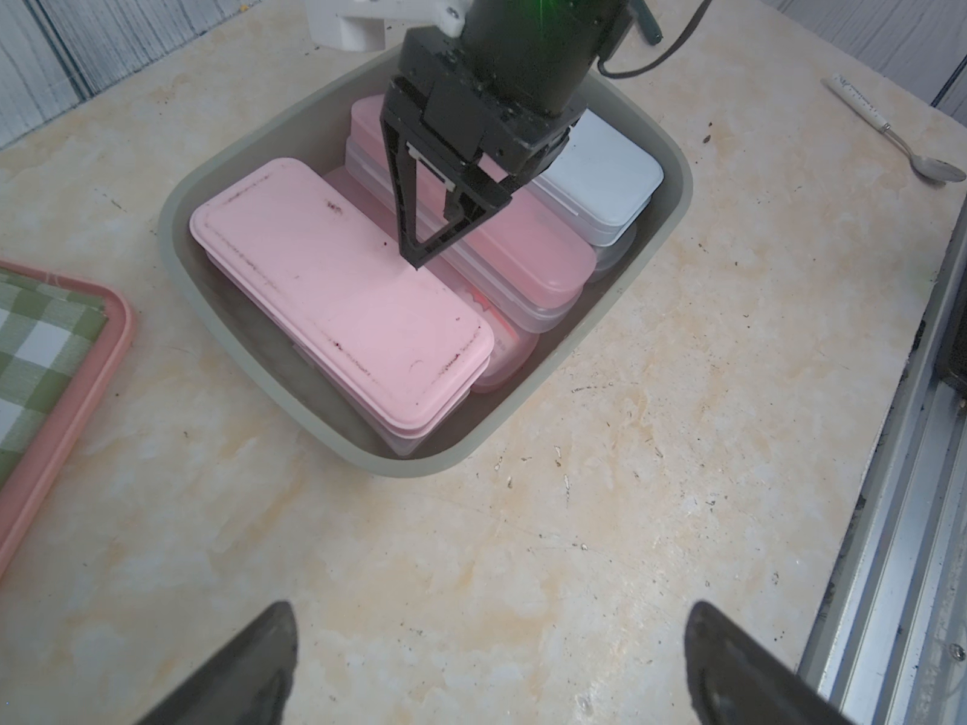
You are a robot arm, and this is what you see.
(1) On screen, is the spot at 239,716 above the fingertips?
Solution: no
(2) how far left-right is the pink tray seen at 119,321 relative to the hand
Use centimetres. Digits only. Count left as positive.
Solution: 25.1
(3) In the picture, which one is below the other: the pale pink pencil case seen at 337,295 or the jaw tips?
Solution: the jaw tips
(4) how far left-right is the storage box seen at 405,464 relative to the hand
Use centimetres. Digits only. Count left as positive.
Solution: 3.9
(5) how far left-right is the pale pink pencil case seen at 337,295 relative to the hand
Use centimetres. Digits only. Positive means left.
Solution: 8.7
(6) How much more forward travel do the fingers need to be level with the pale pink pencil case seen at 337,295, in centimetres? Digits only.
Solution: 18.8
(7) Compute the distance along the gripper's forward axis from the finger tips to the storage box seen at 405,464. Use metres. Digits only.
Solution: 0.118
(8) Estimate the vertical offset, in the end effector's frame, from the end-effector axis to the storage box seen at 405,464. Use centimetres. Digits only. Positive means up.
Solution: -5.3
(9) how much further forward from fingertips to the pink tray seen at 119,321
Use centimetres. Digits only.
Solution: 20.9
